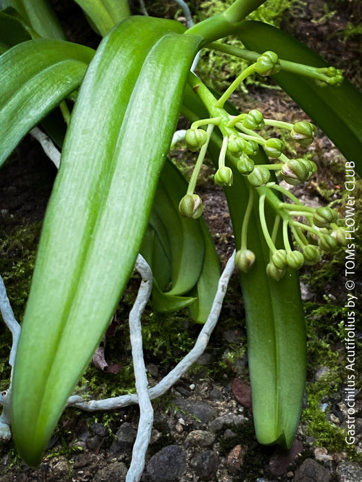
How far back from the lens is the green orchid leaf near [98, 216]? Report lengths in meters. About 0.210 meters.
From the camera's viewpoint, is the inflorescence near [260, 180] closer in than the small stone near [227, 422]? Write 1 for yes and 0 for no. 1
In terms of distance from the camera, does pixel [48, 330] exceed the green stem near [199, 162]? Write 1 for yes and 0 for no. 0
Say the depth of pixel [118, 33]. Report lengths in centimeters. About 24.0 centimeters.
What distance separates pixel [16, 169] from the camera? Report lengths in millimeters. About 364 millimeters.
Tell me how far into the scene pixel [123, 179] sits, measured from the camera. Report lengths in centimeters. About 21.3 centimeters.
